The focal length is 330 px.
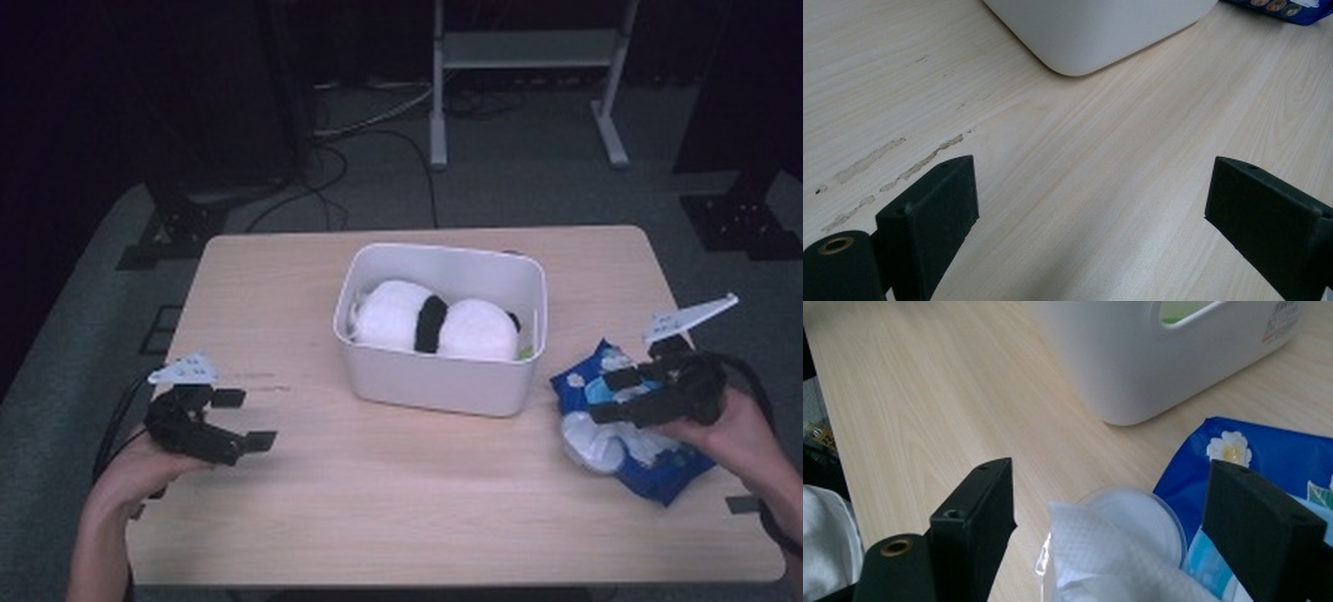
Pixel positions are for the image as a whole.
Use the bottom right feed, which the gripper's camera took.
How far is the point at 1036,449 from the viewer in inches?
10.04

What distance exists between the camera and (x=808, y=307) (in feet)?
1.537

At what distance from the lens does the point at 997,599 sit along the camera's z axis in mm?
211

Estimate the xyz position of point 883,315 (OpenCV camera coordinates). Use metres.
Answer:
(-0.226, -0.166, 0.405)

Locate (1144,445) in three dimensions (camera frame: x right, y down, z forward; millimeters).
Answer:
(55, -5, 231)

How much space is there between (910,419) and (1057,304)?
21.9 cm

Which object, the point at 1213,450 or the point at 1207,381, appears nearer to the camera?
the point at 1213,450

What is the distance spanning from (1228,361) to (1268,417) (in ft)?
0.156

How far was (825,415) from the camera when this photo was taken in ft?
4.711

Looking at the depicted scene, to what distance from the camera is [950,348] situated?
341 mm

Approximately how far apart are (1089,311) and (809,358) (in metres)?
1.433

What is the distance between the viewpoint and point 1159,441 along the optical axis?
0.751ft

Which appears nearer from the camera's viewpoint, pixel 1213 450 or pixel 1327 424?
pixel 1213 450

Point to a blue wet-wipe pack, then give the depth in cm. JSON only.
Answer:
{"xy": [1300, 462], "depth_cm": 14.1}

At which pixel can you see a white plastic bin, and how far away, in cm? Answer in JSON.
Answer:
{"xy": [1148, 344], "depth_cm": 16.0}

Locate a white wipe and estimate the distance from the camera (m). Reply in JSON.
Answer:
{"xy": [1112, 565], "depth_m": 0.137}

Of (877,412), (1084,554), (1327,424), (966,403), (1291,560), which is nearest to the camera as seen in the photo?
(1291,560)

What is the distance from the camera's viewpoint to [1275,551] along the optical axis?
68mm

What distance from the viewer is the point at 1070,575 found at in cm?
13.9

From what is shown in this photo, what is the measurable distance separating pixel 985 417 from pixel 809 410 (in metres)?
1.626
